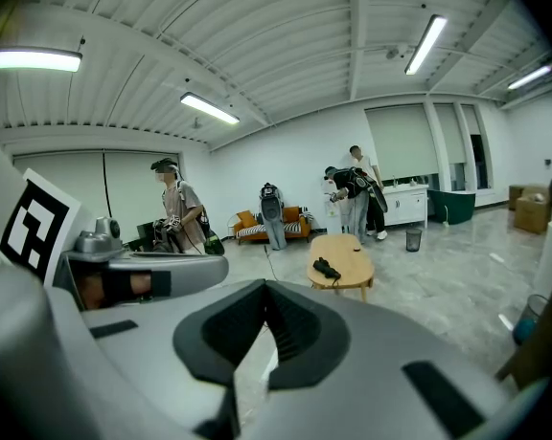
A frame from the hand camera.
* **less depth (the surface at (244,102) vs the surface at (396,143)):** the surface at (244,102)
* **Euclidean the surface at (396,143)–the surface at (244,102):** 3.11 m
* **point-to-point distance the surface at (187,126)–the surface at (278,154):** 2.08 m
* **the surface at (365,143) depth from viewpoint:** 2.50 m
